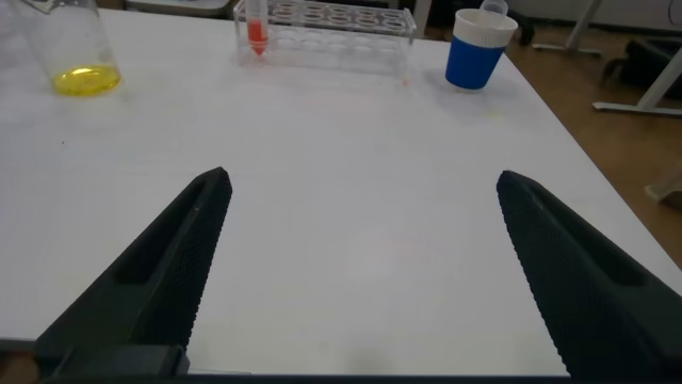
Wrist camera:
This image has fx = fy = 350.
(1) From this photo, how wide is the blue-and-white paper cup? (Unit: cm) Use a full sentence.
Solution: From the image, the width of the blue-and-white paper cup is estimated at 6.3 cm.
